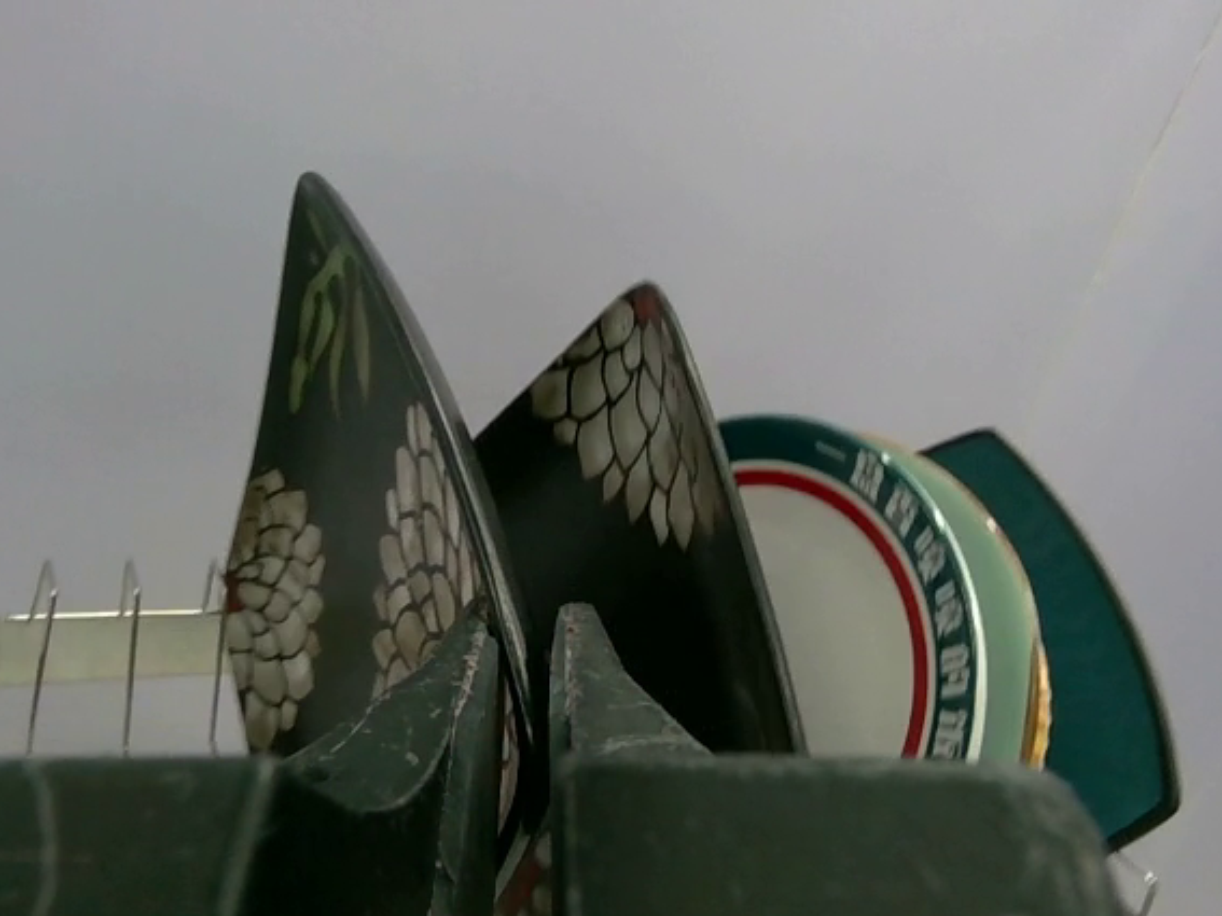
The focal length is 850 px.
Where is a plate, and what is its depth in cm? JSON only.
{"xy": [1111, 748], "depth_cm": 28.9}
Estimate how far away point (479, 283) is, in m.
0.436
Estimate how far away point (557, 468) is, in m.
0.270
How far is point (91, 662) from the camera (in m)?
0.305
